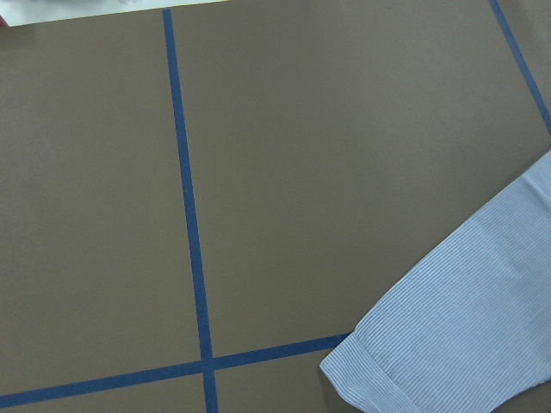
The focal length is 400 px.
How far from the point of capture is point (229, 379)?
1.129ft

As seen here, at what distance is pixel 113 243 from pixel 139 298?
2.34 inches

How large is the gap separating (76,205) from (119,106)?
0.379ft

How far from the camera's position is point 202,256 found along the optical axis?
0.38 meters

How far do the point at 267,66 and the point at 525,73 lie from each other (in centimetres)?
29.9

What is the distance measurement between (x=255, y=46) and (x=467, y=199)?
0.29 m

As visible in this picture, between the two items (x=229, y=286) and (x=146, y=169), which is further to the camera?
(x=146, y=169)

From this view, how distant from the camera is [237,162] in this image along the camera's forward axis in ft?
1.35

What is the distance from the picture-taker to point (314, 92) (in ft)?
1.45

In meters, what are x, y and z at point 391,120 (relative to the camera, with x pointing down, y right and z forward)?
(-0.097, 0.125, 0.435)

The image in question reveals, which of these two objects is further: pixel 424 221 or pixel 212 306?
pixel 424 221

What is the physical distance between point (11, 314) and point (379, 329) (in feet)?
1.08

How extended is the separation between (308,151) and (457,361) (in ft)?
0.79

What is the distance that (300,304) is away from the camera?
36.7 centimetres

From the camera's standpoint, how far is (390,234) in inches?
15.47

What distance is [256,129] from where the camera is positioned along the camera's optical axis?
16.69 inches

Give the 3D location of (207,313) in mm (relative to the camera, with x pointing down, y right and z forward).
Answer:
(94, -62, 361)

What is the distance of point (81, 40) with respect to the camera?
1.480ft

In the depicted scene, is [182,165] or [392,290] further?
[182,165]

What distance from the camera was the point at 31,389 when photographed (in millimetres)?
334

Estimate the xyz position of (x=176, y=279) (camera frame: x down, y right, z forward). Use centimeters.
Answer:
(6.5, -9.1, 37.0)
